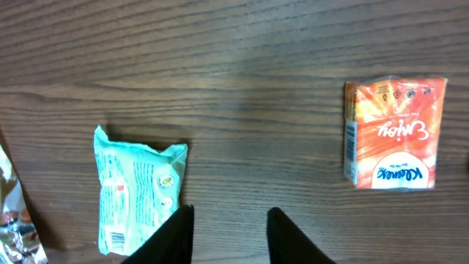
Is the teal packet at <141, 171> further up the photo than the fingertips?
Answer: yes
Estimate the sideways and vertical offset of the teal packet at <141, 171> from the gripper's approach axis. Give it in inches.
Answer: left by 2.9; down by 1.5
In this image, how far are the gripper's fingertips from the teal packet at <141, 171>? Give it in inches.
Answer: 4.7
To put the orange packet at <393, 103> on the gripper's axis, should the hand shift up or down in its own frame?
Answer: up
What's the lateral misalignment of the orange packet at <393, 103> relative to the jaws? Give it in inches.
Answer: right by 4.1
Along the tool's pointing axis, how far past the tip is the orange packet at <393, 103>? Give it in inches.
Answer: 2.9
